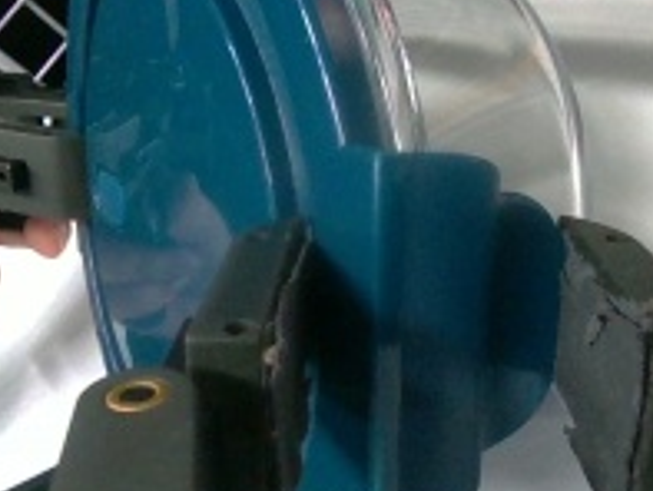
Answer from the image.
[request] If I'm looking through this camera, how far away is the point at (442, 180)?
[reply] approx. 0.085 meters
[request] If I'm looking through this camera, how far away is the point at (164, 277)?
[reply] approx. 0.174 meters
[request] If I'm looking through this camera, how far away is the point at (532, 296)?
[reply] approx. 0.100 meters
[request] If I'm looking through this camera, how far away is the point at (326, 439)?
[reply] approx. 0.096 meters
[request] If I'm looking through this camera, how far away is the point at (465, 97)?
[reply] approx. 0.114 meters
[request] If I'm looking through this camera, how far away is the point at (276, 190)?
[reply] approx. 0.102 meters
